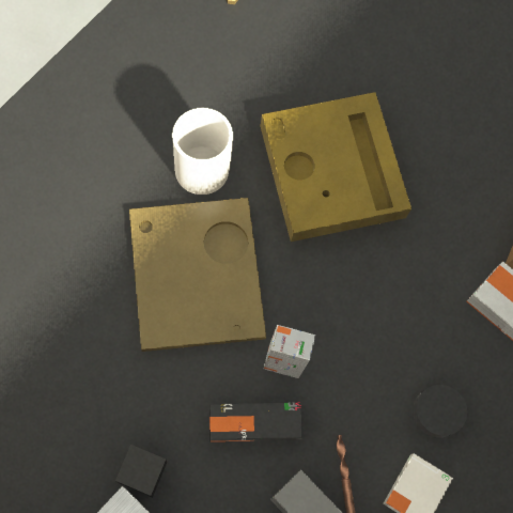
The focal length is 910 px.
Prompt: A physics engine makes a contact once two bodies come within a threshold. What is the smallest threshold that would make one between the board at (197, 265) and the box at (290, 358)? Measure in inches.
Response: 0.3

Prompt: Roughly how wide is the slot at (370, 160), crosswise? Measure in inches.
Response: 0.7

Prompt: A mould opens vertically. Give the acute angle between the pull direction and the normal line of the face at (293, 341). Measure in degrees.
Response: 0

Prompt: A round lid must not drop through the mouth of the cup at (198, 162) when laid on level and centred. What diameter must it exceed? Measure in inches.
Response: 2.0

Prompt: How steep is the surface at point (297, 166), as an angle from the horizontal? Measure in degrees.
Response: 0

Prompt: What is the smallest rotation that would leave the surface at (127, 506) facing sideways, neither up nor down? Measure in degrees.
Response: 90

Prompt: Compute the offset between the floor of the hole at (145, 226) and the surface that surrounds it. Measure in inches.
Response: 0.2

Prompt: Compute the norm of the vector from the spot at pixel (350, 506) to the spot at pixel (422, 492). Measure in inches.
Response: 2.6

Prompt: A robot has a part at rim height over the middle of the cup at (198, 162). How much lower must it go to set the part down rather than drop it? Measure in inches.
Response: 3.1

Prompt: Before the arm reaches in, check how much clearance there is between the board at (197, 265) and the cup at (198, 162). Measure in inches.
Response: 0.4

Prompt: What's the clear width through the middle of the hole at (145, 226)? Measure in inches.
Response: 0.5

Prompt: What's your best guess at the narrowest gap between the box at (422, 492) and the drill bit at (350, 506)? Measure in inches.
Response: 1.0

